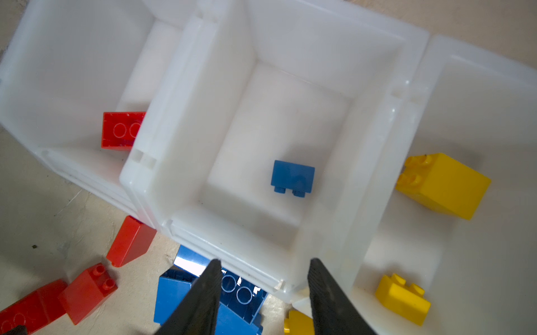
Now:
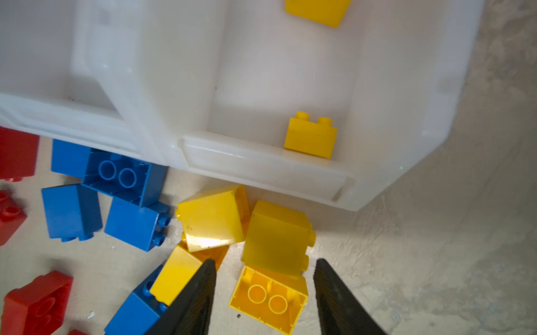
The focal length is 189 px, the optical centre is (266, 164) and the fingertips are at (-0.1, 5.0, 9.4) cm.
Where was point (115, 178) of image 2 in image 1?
[233, 292]
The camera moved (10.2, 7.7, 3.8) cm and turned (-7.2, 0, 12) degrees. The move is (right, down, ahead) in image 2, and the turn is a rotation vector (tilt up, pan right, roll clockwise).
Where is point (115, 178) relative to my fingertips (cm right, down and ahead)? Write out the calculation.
In image 1: (233, 292)
Lens distortion: small
Corrected for the turn = (233, 292) rotated by (7.2, 0, -12) degrees = (258, 264)
Shift in x = 258 − 115 = 143 px
Pixels from centre = 258 − 266 = -8 px
Depth = (focal length × move right − pixels from centre × move ahead) ÷ shift = (189 × 10.2 − (-8) × 3.8) ÷ 143 = (1927.8 − (-30.4)) ÷ 143 = 1958.2 ÷ 143 = 13.7 cm
Right of the camera = (x − centre x) × depth ÷ focal length = (115 − 266) × 13.7 ÷ 189 = -10.9 cm
Down from the camera = (y − centre y) × depth ÷ focal length = (178 − 164) × 13.7 ÷ 189 = 1.0 cm
Offset = (right, down, depth) − fingertips = (-10.9, 1.0, 13.7) − (-0.1, 5.0, 9.4) = (-10.8, -4.0, 4.3) cm
Between the fingers? no
